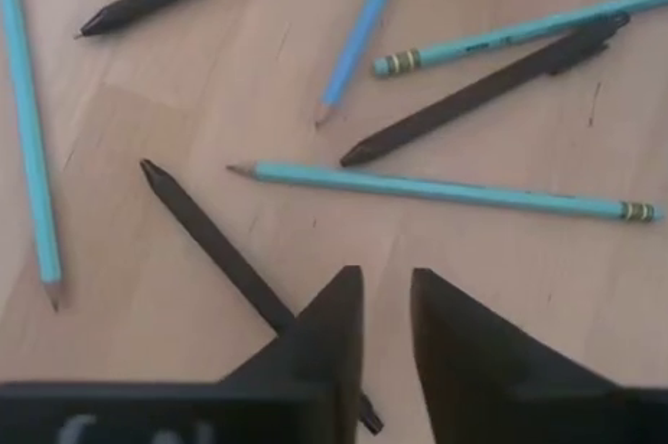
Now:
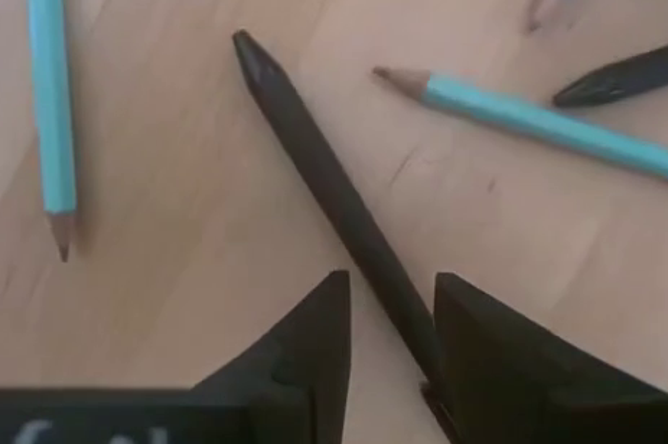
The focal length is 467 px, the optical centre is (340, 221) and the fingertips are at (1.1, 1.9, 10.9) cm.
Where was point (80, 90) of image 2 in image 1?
[57, 209]
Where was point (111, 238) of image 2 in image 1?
[83, 294]
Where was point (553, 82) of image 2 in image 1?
[338, 152]
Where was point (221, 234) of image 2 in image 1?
[151, 283]
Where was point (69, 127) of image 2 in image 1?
[53, 230]
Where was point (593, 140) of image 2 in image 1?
[370, 183]
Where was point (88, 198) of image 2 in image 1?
[67, 272]
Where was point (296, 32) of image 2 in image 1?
[179, 153]
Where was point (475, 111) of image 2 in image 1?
[291, 179]
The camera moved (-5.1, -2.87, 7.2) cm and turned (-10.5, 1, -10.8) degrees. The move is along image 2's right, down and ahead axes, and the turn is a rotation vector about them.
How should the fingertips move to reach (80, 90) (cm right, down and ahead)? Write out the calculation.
Match in image 1: (57, 209)
Lens distortion: small
With the camera's turn undone = (57, 209) rotated by (10.5, -1, 10.8) degrees = (52, 65)
Shift in x = 52 - 80 = -28 px
Pixels from centre = 52 - 340 = -288 px
Depth = (focal length · move right - pixels from centre · move ahead) / shift = (467 · (-5.1) - (-288) · 7.2) / (-28) = (-2381.7 - (-2073.6)) / (-28) = -308.1 / (-28) = 11.0 cm
Right of the camera = (x - centre x) · depth / focal length = (80 - 340) · 11.0 / 467 = -6.1 cm
Down from the camera = (y - centre y) · depth / focal length = (90 - 221) · 11.0 / 467 = -3.1 cm
From the fingertips = (right, down, depth) - fingertips = (-6.1, -3.1, 11.0) - (1.1, 1.9, 10.9) = (-7.2, -5.0, 0.1) cm
If I closed now, would that point be between the fingertips? no
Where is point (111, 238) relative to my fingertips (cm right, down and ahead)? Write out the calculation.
Match in image 1: (83, 294)
Lens distortion: small
With the camera's turn undone = (83, 294) rotated by (10.5, -1, 10.8) degrees = (72, 158)
Shift in y = 158 - 238 = -80 px
Pixels from centre = 158 - 221 = -63 px
Depth = (focal length · move down - pixels from centre · move ahead) / shift = (467 · (-2.87) - (-63) · 7.2) / (-80) = (-1340.29 - (-453.6)) / (-80) = -886.69 / (-80) = 11.1 cm
Right of the camera = (x - centre x) · depth / focal length = (111 - 340) · 11.1 / 467 = -5.4 cm
Down from the camera = (y - centre y) · depth / focal length = (238 - 221) · 11.1 / 467 = 0.4 cm
From the fingertips = (right, down, depth) - fingertips = (-5.4, 0.4, 11.1) - (1.1, 1.9, 10.9) = (-6.5, -1.5, 0.2) cm
If I closed now, would that point be between the fingertips? no
